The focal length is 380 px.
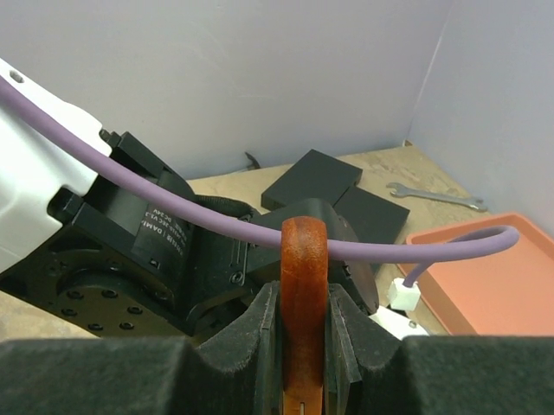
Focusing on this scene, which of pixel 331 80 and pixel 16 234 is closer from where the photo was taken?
pixel 16 234

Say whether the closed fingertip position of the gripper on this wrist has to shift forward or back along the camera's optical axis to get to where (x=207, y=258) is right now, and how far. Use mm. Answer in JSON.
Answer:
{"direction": "forward", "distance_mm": 51}

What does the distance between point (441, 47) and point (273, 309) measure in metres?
0.698

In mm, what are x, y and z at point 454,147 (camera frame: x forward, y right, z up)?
(663, 326, 111)

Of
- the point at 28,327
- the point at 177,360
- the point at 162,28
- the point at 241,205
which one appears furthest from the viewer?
the point at 162,28

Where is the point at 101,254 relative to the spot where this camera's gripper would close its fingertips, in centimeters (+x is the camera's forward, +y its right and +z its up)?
(0.2, -7.8, 1.0)

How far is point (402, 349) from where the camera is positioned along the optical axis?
1.31 inches

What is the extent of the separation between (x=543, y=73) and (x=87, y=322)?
1.972ft

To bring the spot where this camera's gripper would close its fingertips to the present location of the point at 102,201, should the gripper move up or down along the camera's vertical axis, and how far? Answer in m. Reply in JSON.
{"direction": "up", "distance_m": 0.030}

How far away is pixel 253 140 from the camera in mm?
648

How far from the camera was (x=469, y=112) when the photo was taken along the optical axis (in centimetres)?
61.9

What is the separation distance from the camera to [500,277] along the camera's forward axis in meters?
0.476

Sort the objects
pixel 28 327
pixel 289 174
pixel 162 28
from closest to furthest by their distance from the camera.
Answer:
pixel 28 327
pixel 162 28
pixel 289 174

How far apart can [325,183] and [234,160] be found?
17.2 cm

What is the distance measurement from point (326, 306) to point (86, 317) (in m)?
0.114

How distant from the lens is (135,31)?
1.581 ft

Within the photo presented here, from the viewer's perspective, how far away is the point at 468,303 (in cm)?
44.3

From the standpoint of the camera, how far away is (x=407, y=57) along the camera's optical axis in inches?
25.55

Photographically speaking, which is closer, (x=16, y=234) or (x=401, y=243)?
(x=16, y=234)

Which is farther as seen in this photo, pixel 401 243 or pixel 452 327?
pixel 401 243

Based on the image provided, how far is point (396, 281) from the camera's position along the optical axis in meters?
0.262

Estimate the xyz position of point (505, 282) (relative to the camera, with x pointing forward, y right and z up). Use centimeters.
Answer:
(47.0, 30.4, -9.9)

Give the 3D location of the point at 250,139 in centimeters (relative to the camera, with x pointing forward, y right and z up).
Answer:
(64.6, -4.3, 11.5)

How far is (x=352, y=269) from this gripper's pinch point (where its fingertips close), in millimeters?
40

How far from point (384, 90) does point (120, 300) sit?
0.636 m

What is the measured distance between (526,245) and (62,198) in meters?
0.592

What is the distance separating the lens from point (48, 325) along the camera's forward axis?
40.9 centimetres
